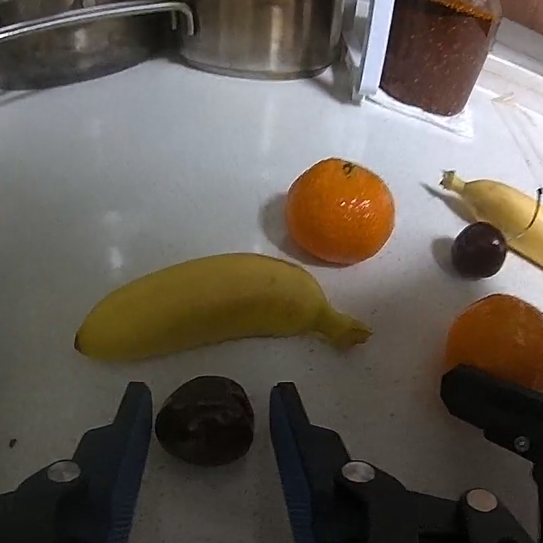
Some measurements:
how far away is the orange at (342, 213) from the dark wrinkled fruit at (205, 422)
About 9.6cm
